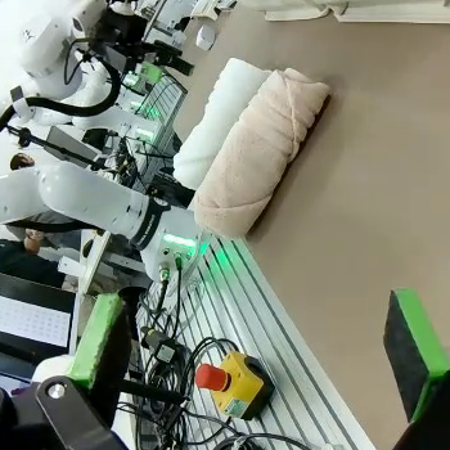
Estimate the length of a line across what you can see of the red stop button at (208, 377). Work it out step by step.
Physical span ≈ 4.9 cm
Edges: (196, 373), (228, 384)
Span in pixels = sqrt((228 - 196)^2 + (384 - 373)^2) = 34 px
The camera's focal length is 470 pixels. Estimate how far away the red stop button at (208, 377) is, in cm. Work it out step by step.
Distance from the camera = focal length * physical span / span in pixels = 470 * 4.9 / 34 = 67.7 cm
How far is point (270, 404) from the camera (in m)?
0.63
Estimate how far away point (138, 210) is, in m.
1.01
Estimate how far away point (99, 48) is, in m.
0.74
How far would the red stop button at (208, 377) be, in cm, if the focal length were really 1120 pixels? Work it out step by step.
Distance from the camera = focal length * physical span / span in pixels = 1120 * 4.9 / 34 = 161.4 cm
